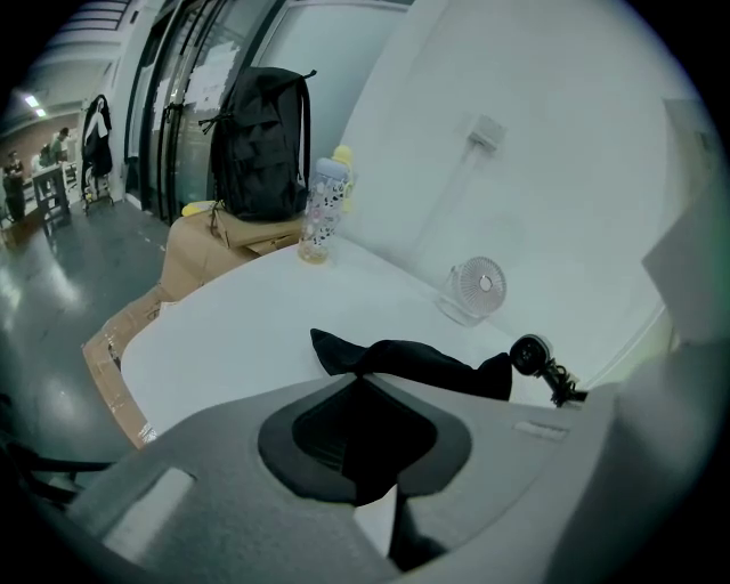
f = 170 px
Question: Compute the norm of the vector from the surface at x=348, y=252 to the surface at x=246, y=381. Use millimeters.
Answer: 413 millimeters

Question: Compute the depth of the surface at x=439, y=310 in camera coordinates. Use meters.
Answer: 0.443 meters

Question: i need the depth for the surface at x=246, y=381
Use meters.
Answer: 0.156 meters

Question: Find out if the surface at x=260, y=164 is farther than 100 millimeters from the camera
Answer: Yep

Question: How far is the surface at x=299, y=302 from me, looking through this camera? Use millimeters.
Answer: 278 millimeters

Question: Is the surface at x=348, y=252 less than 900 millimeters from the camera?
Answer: Yep

